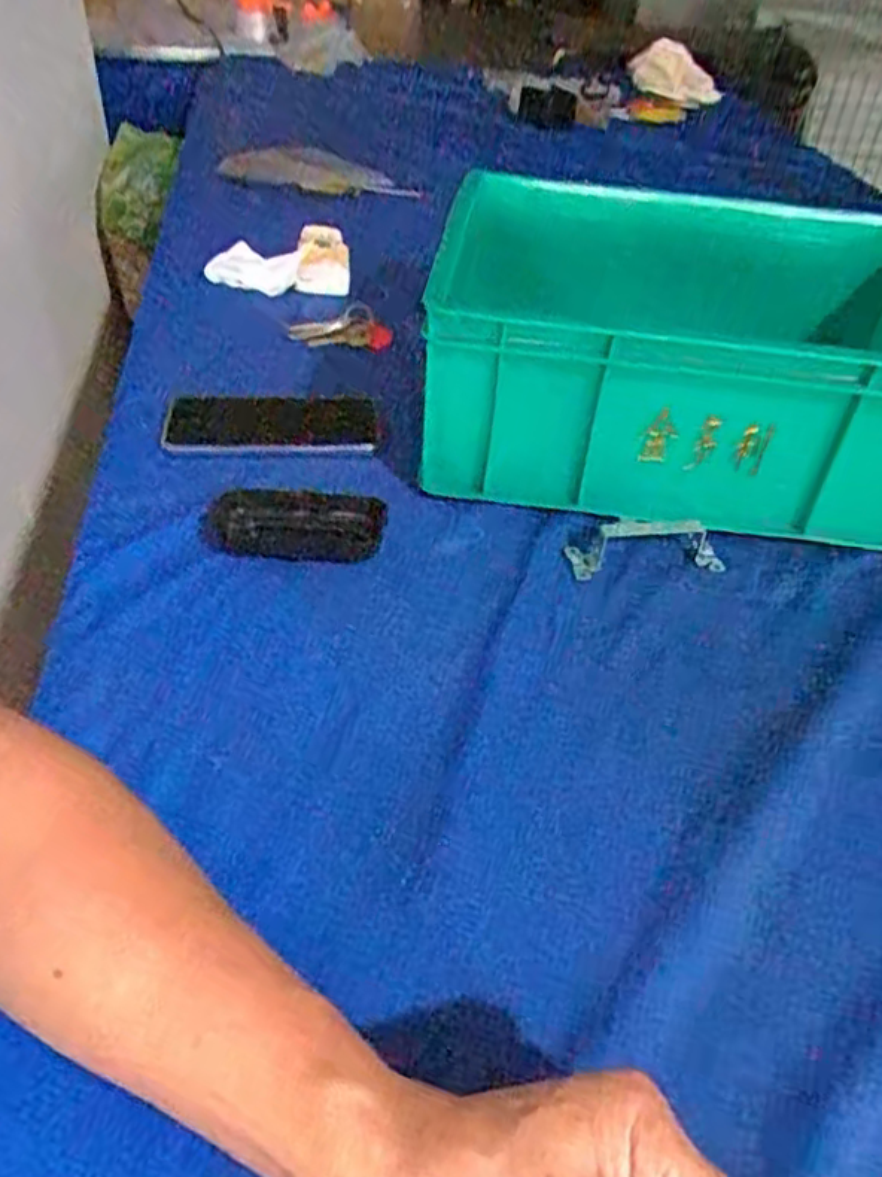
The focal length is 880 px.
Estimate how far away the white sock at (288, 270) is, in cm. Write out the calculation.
Edge pixels: (204, 265), (349, 264)
Actual span ≈ 15.0 cm
Span in pixels = sqrt((349 - 204)^2 + (265 - 264)^2) = 145 px
Distance from the camera = focal length * actual span / span in pixels = 880 * 15.0 / 145 = 91.0 cm
